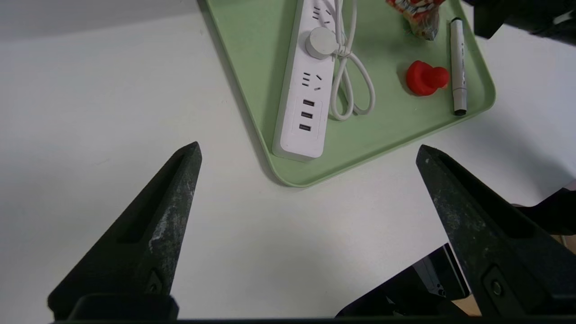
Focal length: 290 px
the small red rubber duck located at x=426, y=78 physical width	52 mm
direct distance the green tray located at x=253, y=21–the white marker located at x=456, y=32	309 mm
